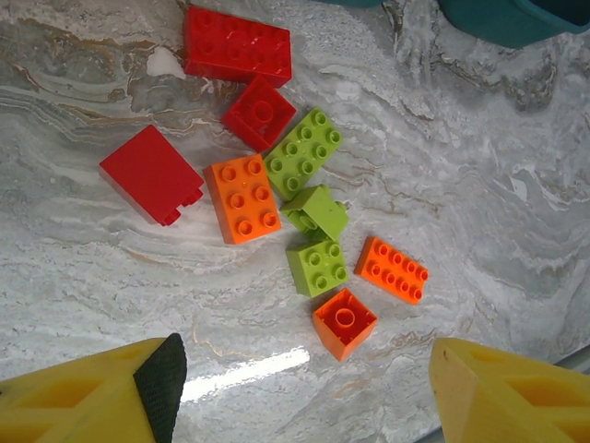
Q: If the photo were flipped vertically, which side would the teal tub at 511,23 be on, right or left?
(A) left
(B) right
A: (B)
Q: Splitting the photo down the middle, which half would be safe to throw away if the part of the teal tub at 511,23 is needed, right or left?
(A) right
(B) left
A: (B)
